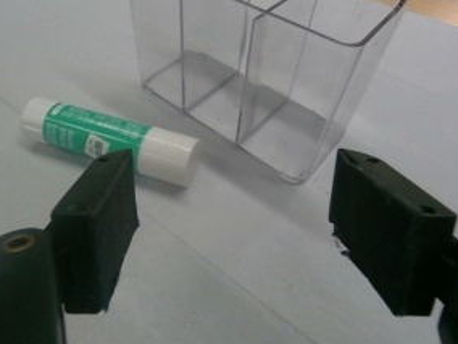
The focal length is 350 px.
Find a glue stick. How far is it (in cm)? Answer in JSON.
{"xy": [83, 131], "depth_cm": 18.0}
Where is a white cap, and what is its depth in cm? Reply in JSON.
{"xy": [168, 151], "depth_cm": 17.3}
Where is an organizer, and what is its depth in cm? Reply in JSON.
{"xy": [258, 60], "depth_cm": 15.7}
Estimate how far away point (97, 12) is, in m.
0.302
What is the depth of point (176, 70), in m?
0.206
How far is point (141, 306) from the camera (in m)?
0.148
